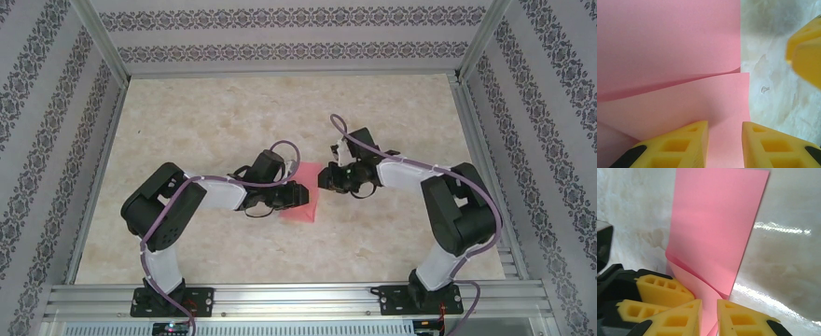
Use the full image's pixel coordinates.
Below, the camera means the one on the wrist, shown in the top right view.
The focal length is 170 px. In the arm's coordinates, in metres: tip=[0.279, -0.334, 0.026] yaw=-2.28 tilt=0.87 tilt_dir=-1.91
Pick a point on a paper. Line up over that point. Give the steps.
Paper: pixel (664, 29)
Where the gripper would land: (710, 121)
Offset right in the picture ~ -0.026 m
Offset up in the picture ~ 0.054 m
Picture right, in the arm's axes = (cos(yaw), sin(yaw)) = (cos(-2.28), sin(-2.28)) = (-0.651, -0.759)
Picture up, in the arm's axes = (-sin(yaw), cos(yaw)) = (0.759, -0.651)
Move = offset right * picture right + offset up * picture up = -0.026 * (-0.651, -0.759) + 0.054 * (0.759, -0.651) = (0.058, -0.015) m
New position = tip + move = (0.279, -0.334) + (0.058, -0.015) = (0.337, -0.349) m
Length of the move = sqrt(0.058**2 + (-0.015)**2) = 0.060 m
Lined up already (within 0.02 m)? 0.060 >= 0.02, so no
